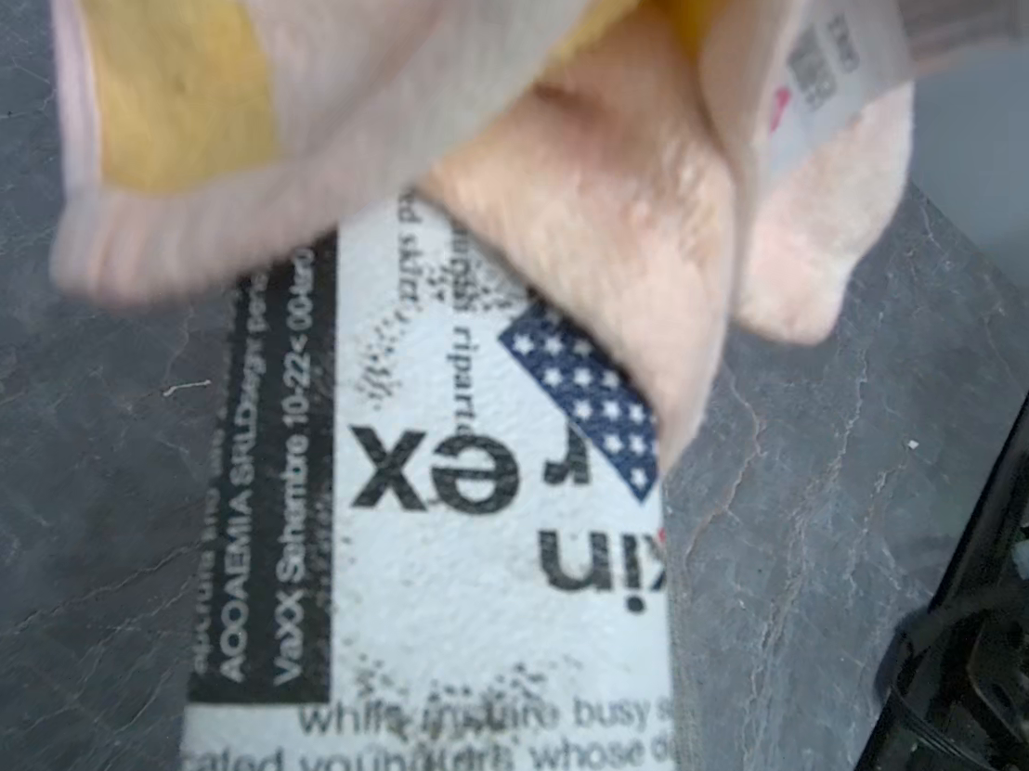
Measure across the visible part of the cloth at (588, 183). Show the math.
Real span ≈ 13.3 cm
Edges: (66, 183), (903, 183)
Apparent span = 903 - 66 = 837 px
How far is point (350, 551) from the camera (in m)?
0.07
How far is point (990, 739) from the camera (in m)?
0.26
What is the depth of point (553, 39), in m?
0.07
